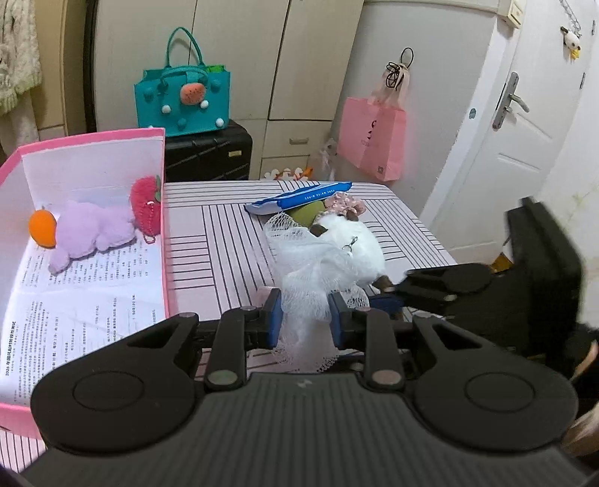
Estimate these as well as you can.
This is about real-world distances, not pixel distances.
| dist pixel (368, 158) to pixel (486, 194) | 0.530 metres |
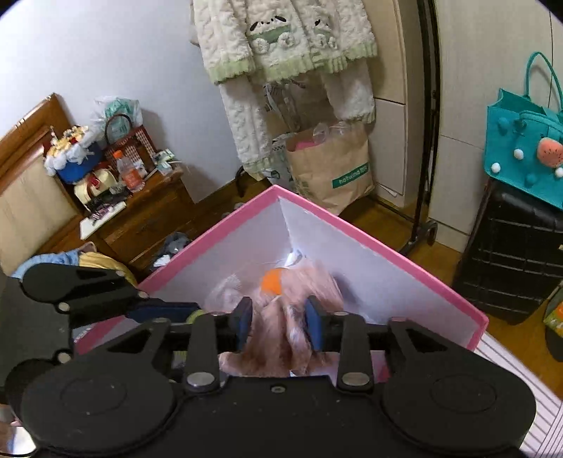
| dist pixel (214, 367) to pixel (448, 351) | 0.065 metres |
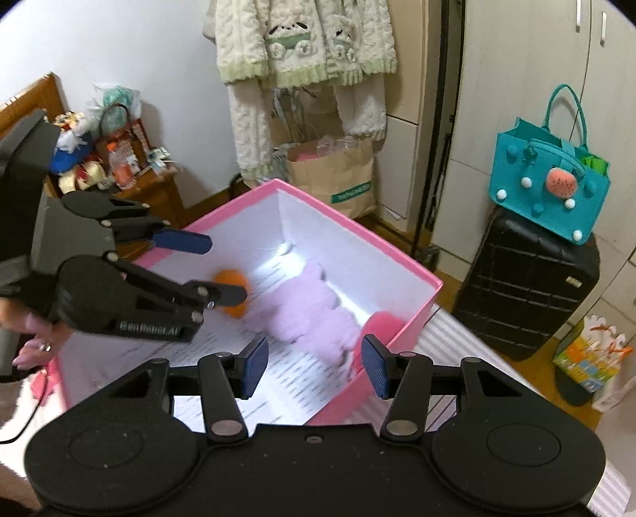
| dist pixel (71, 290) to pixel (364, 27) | 0.966 metres |
